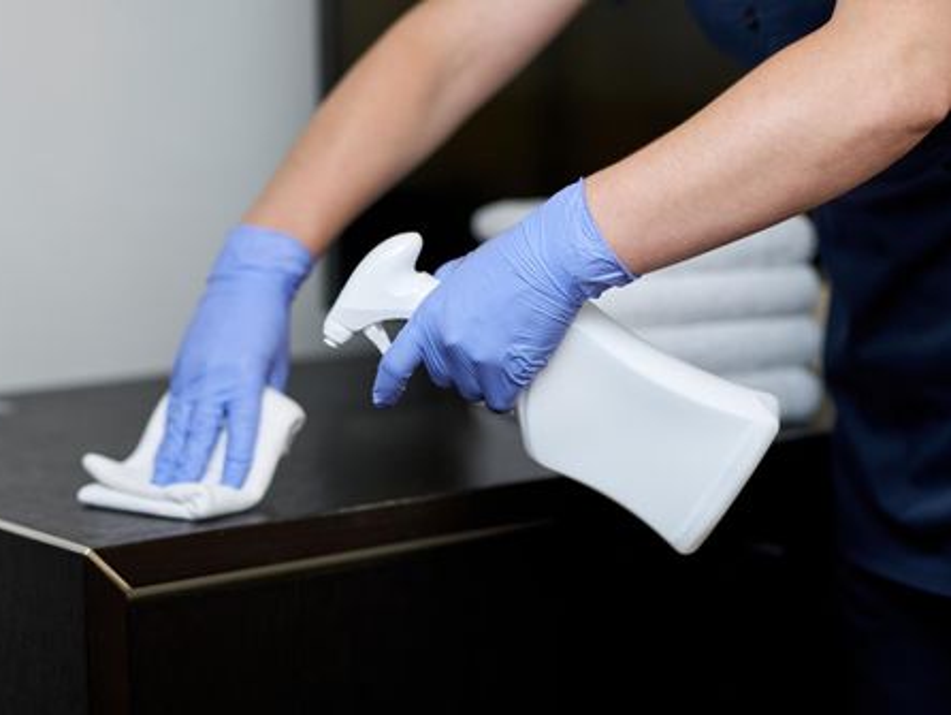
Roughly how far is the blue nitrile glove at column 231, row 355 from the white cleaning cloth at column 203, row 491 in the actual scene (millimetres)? approx. 135mm
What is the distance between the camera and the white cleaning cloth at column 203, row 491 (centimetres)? approx. 176.1cm
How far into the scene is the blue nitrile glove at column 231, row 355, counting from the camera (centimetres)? approx. 185.9cm
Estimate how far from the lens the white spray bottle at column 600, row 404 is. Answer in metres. approx. 1.656m
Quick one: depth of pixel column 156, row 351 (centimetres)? approx. 242.5cm
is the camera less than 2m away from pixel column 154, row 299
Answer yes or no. no
